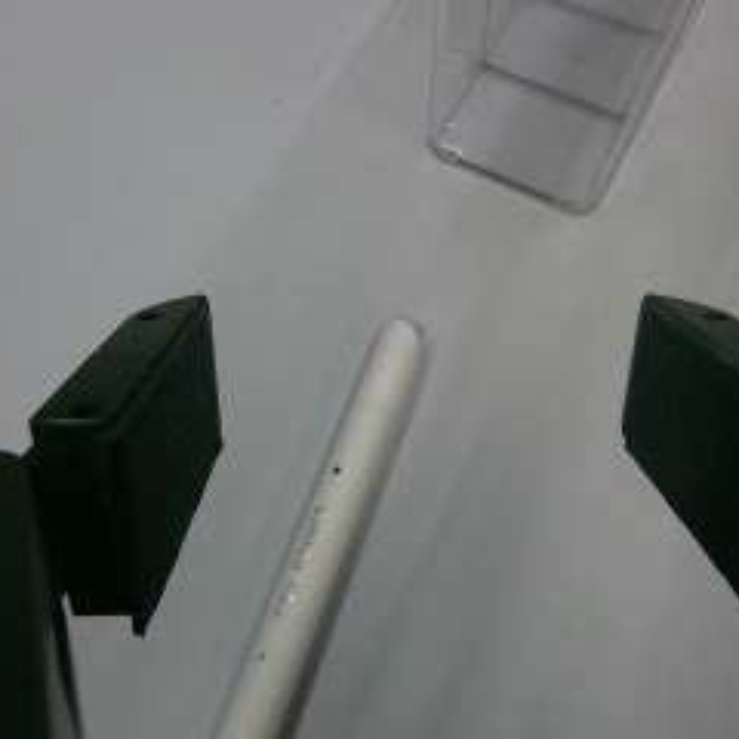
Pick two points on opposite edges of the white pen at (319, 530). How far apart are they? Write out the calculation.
True size ≈ 1.5 cm
Edge pixels: (299, 522), (353, 544)
Apparent size = sqrt((353 - 299)^2 + (544 - 522)^2) = 58 px
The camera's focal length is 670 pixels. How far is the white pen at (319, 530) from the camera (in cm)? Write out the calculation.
Depth = focal length * true size / apparent size = 670 * 1.5 / 58 = 17.3 cm
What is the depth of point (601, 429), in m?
0.188
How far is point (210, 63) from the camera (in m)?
0.246
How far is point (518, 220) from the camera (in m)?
0.215
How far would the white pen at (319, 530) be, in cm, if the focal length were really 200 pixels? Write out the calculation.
Depth = focal length * true size / apparent size = 200 * 1.5 / 58 = 5.2 cm
